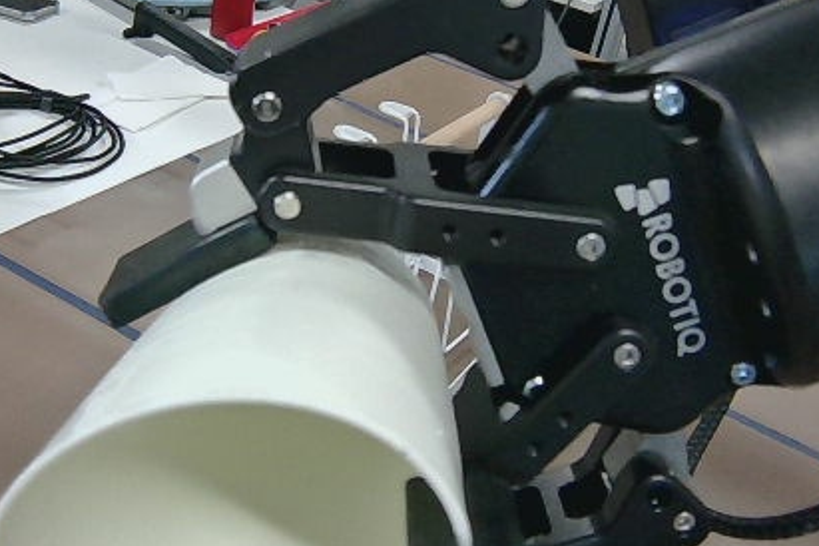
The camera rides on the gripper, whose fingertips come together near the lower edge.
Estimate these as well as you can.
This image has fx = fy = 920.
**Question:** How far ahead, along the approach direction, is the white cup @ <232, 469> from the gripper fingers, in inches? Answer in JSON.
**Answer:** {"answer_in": 1.2}

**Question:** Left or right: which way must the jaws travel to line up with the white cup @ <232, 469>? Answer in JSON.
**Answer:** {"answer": "left"}

